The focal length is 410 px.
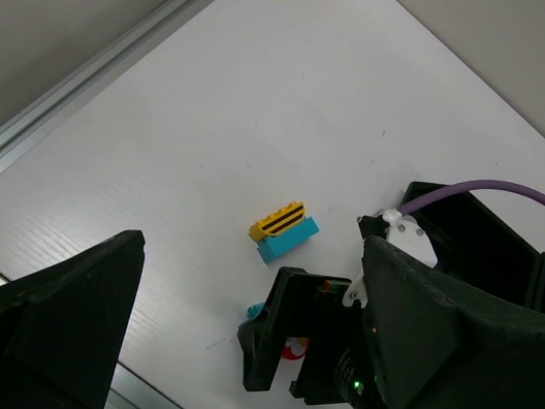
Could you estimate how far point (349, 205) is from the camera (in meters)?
0.518

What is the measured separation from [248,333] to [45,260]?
0.197m

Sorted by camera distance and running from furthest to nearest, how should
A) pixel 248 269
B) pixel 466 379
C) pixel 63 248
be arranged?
pixel 248 269 → pixel 63 248 → pixel 466 379

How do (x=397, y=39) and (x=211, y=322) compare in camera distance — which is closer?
(x=211, y=322)

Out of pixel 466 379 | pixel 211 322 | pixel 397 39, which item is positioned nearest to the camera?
pixel 466 379

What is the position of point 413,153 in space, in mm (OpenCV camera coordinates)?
(206, -75, 592)

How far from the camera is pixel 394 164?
1.871 ft

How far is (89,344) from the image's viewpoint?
106 mm

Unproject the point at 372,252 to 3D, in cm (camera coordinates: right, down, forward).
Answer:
(3.4, 1.6, 13.8)

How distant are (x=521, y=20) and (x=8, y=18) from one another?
26.82 inches

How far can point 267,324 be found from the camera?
29.6cm

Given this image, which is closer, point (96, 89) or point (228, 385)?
point (228, 385)

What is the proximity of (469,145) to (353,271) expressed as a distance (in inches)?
12.62

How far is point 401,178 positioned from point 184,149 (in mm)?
302

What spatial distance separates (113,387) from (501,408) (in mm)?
371

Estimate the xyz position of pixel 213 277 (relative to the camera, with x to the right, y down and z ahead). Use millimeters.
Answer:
(-62, 75, 422)

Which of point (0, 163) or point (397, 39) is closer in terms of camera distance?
point (0, 163)

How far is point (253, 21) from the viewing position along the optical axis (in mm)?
553

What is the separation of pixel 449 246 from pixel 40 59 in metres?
0.546

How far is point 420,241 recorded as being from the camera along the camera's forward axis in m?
0.295

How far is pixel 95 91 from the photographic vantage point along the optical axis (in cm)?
43.9

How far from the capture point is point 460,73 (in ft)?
2.290

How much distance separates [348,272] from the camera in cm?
48.5
